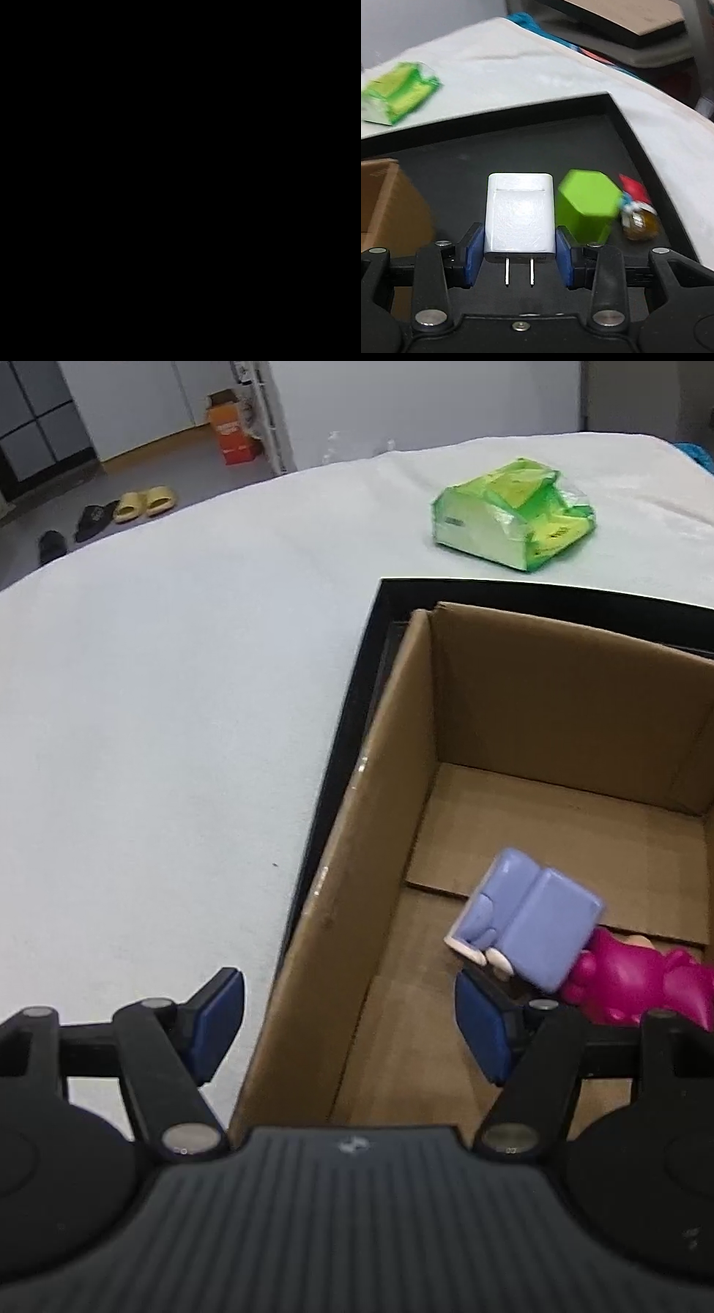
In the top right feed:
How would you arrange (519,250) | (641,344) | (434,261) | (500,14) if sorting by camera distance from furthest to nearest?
(500,14)
(519,250)
(434,261)
(641,344)

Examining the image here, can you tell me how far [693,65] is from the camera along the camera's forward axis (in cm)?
63.0

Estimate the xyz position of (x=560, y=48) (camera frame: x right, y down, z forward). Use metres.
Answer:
(0.047, -0.245, 0.543)

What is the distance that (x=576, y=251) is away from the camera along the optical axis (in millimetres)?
102

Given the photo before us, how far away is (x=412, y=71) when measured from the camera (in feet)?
1.631

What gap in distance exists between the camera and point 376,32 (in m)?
1.305

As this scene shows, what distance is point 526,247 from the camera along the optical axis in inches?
4.81

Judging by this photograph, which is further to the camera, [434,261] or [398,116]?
[398,116]

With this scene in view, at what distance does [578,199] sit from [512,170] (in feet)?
0.404

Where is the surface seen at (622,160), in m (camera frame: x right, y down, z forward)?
(0.097, -0.017, 0.334)

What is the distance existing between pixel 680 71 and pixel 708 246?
0.503 metres

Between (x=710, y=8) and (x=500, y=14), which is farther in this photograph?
(x=500, y=14)

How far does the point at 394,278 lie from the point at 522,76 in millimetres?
460

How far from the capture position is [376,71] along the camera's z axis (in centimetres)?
60.6

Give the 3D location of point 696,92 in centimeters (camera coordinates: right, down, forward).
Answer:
(43.5, -22.1, 72.0)

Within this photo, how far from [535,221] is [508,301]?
14.3cm

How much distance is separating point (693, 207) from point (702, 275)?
0.235m

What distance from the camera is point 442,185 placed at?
333 mm

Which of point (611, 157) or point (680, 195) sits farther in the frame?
point (611, 157)

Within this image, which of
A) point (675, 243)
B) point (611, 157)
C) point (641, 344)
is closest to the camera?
point (641, 344)

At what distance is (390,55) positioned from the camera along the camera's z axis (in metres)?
1.413

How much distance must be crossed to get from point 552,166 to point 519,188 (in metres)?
0.202

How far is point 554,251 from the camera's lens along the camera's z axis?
12.2 cm
